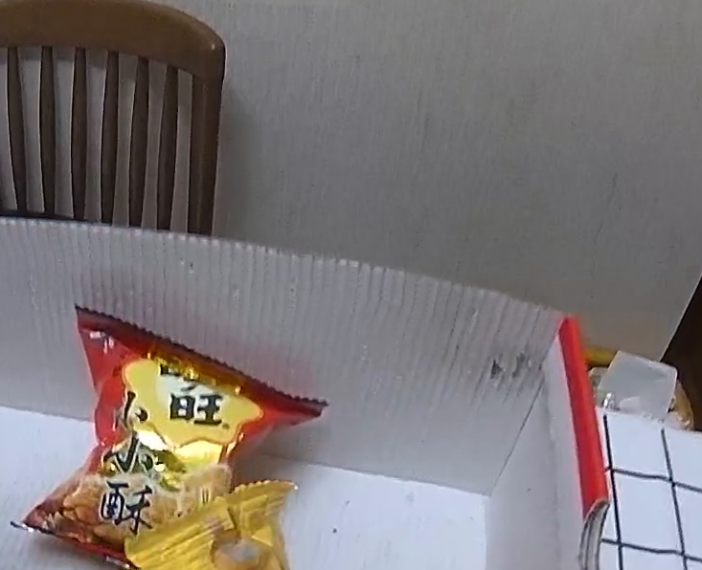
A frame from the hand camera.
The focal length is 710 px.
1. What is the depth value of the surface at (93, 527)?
23 cm
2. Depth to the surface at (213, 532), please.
13 cm
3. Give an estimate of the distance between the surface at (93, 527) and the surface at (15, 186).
95 cm
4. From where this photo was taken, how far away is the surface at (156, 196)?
100 cm
